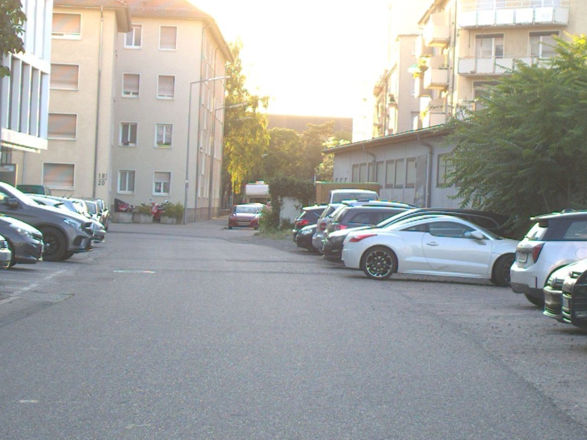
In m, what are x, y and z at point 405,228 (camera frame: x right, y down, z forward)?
(2.23, 0.16, 35.63)

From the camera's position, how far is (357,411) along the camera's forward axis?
12.9m

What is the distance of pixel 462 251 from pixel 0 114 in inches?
1286

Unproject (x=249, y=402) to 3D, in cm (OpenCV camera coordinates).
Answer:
(-32, 136, 1334)

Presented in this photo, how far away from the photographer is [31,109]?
72.4 metres

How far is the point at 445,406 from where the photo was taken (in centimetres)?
1338

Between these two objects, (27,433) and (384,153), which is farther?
(384,153)

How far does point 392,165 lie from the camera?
226ft

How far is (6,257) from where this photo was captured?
87.9ft

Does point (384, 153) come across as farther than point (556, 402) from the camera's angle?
Yes

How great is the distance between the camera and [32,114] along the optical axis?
238ft

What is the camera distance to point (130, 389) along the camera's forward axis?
548 inches

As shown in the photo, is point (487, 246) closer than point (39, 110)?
Yes

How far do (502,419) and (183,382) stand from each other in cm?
307

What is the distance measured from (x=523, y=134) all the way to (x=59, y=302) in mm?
16274

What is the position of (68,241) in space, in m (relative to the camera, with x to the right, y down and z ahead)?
(-5.01, 0.47, 39.54)

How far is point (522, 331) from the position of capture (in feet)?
71.6

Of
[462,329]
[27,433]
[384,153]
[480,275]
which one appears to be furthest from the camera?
[384,153]

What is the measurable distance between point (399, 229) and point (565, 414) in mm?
22473

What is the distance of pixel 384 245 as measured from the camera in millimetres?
35214

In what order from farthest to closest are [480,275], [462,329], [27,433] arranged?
1. [480,275]
2. [462,329]
3. [27,433]

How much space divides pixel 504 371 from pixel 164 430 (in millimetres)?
5410

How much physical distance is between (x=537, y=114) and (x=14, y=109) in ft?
115
